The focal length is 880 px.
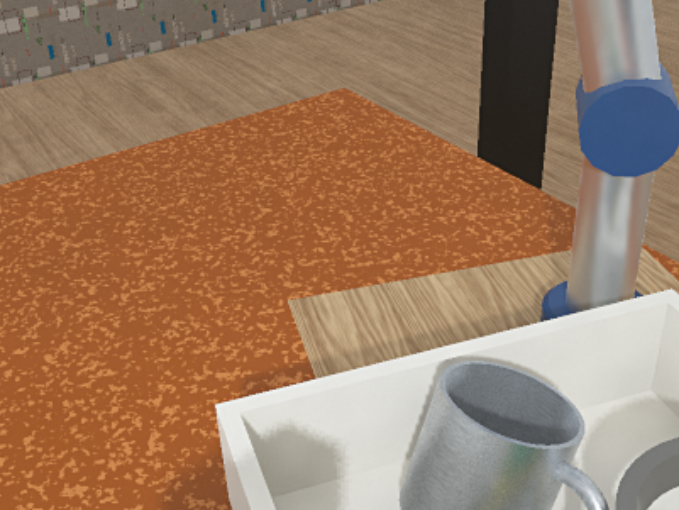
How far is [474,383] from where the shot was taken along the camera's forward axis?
0.499 meters

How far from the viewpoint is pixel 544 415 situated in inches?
19.40

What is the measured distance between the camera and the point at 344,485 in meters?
0.533

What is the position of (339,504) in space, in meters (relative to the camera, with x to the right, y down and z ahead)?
(0.000, 0.147, 0.520)

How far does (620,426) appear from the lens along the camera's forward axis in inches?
22.33

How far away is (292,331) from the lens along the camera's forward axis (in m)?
0.671

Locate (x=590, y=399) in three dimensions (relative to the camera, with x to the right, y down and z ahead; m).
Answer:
(0.164, 0.094, 0.579)

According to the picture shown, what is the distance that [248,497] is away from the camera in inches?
17.03

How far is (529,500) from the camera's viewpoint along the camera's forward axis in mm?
442

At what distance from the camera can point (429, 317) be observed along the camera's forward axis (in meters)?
0.679

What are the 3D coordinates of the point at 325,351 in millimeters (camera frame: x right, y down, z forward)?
(-10, 71, 648)

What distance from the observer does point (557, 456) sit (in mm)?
435
